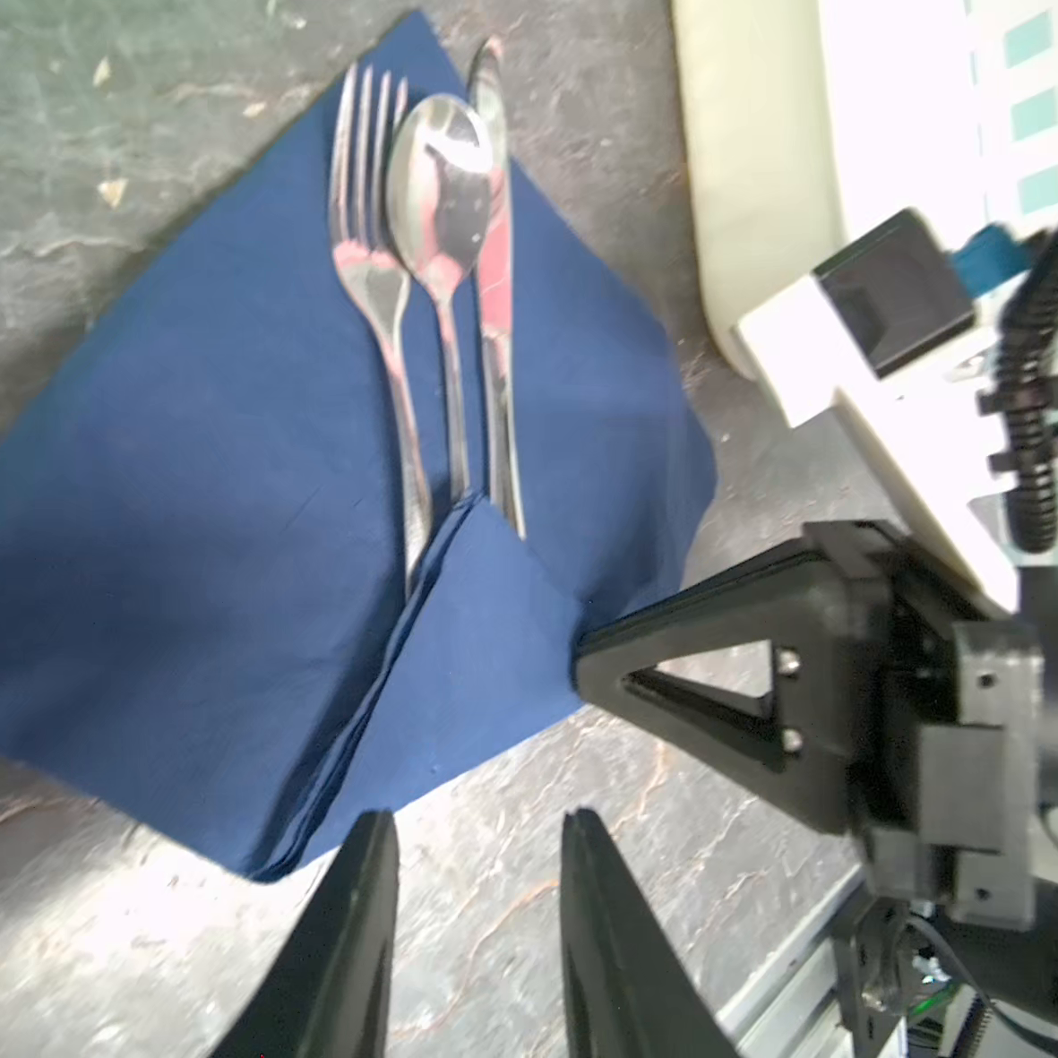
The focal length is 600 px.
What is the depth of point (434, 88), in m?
0.180
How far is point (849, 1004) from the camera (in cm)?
29.8
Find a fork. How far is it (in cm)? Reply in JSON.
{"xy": [366, 264], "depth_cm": 16.3}
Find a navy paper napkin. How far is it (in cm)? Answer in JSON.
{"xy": [145, 619], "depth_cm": 12.7}
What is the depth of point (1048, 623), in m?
0.142
